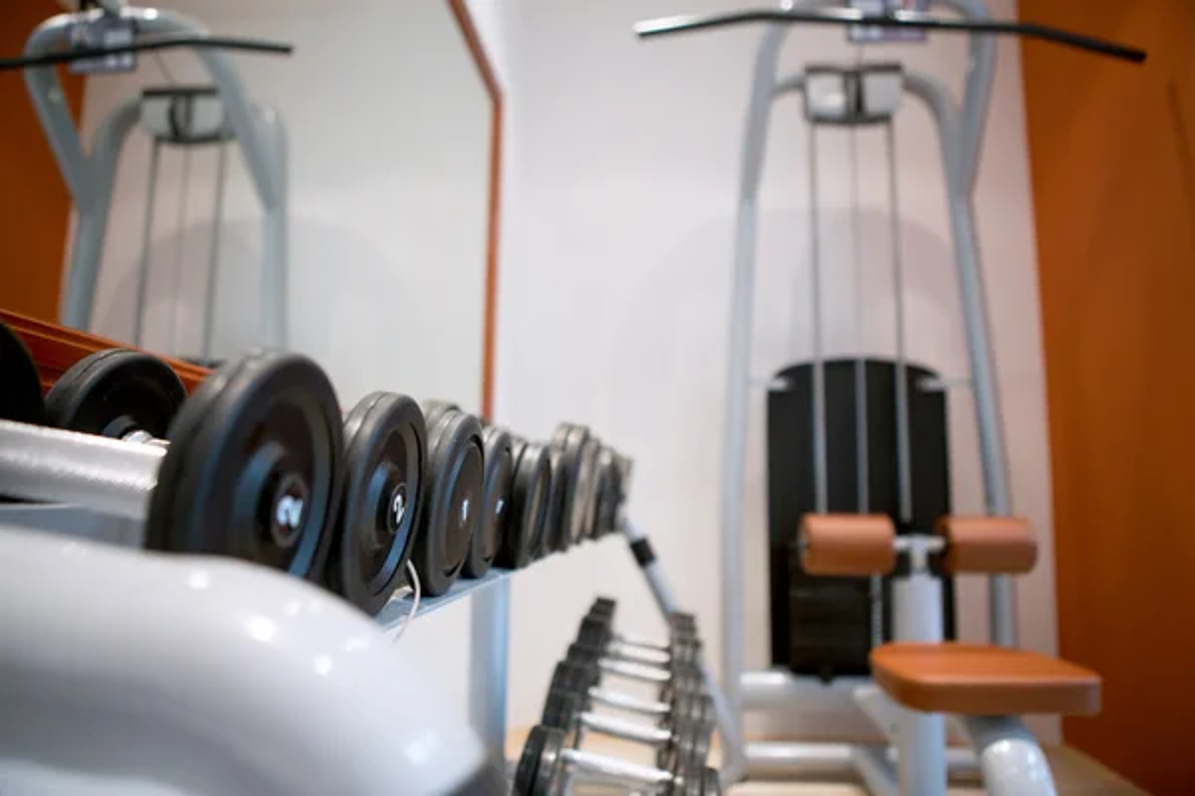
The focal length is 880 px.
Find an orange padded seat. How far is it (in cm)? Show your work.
Pixel: (982, 681)
Opposite edges: (873, 669), (1098, 693)
Size in pixels = √((1098 − 873)² + (693 − 669)²) = 226 px
Actual size ≈ 36.1 cm
Distance = focal length × actual size / size in pixels = 880 × 36.1 / 226 = 140.6 cm
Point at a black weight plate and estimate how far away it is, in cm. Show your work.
Pixel: (253, 466)
Opposite edges: (218, 554), (297, 355)
Size in pixels = √((297 − 218)² + (554 − 355)²) = 214 px
Actual size ≈ 14.3 cm
Distance = focal length × actual size / size in pixels = 880 × 14.3 / 214 = 58.8 cm
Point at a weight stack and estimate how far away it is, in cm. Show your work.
Pixel: (791, 486)
Opposite edges: (819, 673), (871, 359)
Size in pixels = √((871 − 819)² + (673 − 359)²) = 318 px
Actual size ≈ 82.0 cm
Distance = focal length × actual size / size in pixels = 880 × 82.0 / 318 = 226.9 cm
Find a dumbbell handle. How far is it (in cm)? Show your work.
Pixel: (616, 769)
Opposite edges: (562, 755), (672, 781)
Size in pixels = √((672 − 562)² + (781 − 755)²) = 113 px
Actual size ≈ 14.2 cm
Distance = focal length × actual size / size in pixels = 880 × 14.2 / 113 = 110.6 cm
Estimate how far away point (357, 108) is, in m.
1.793
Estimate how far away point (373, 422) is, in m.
0.686
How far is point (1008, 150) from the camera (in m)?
2.629
